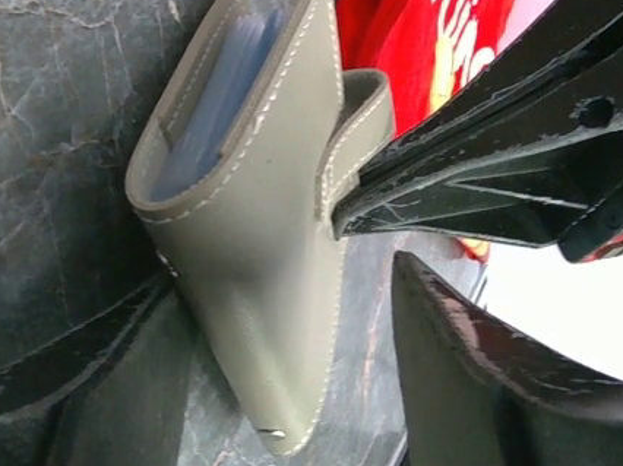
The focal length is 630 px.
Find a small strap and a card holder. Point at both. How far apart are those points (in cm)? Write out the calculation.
Small strap: at (364, 123), depth ~ 17.7 cm
Card holder: at (240, 224), depth ~ 11.6 cm
Gap in the image plane ~ 3.8 cm
Depth gap = 17.7 - 11.6 = 6.1 cm
Distance = sqrt(gap in the image plane**2 + depth gap**2) = sqrt(3.8**2 + 6.1**2) = 7.2 cm
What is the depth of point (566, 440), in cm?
4.9
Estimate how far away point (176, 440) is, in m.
0.116
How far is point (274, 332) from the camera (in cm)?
14.3
